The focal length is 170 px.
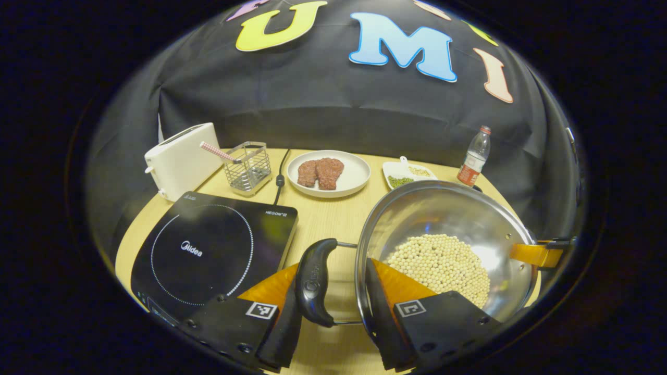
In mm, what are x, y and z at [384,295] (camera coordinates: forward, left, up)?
(76, -29, -70)

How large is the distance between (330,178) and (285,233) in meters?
0.22

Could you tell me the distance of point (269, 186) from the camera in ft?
1.34

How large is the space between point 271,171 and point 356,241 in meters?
0.33

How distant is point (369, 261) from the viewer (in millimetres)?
124

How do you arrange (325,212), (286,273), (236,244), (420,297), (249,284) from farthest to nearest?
(325,212)
(236,244)
(249,284)
(286,273)
(420,297)

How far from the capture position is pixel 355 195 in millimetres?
394

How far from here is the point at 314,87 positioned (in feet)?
1.43

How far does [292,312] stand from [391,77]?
60.8 cm

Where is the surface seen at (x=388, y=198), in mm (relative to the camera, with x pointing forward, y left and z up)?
(177, -61, -10)

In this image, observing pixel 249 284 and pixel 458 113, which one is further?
pixel 458 113

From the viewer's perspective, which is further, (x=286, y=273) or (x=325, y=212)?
(x=325, y=212)

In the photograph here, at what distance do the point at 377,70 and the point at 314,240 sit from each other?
1.831 feet

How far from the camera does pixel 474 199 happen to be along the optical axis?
200mm

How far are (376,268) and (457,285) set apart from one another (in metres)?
0.16

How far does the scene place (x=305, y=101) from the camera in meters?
0.47

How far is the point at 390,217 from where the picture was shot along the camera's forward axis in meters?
0.19

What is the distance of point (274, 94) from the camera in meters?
0.45

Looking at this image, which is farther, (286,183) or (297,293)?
(286,183)

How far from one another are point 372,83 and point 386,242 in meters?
0.50

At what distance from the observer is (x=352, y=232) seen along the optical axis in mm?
303

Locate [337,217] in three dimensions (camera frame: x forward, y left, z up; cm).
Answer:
(33.3, -0.7, -6.3)

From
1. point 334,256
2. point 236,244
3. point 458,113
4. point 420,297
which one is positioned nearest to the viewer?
point 420,297
